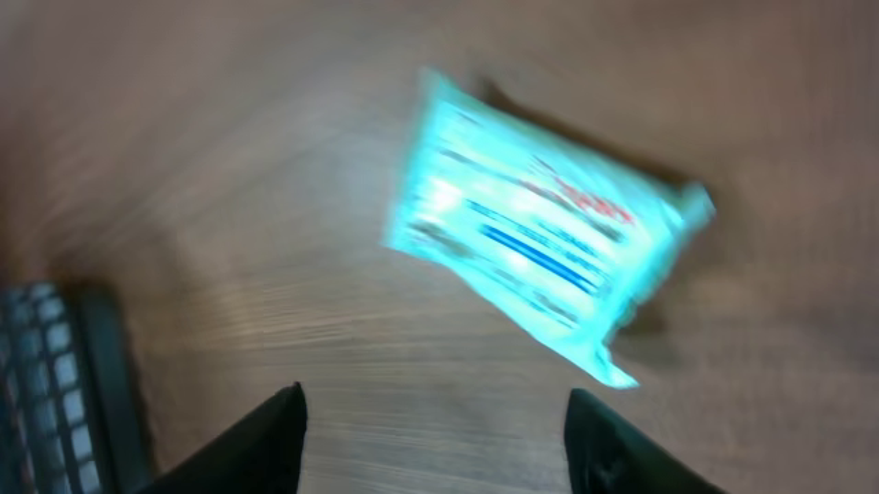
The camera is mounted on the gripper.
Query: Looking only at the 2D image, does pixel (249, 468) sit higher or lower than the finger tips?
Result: lower
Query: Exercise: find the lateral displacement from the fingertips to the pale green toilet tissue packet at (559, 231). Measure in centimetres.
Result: 4.5 cm right
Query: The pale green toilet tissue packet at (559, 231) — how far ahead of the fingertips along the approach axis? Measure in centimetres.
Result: 7.7 cm
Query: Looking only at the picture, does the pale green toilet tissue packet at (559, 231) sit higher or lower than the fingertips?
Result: higher
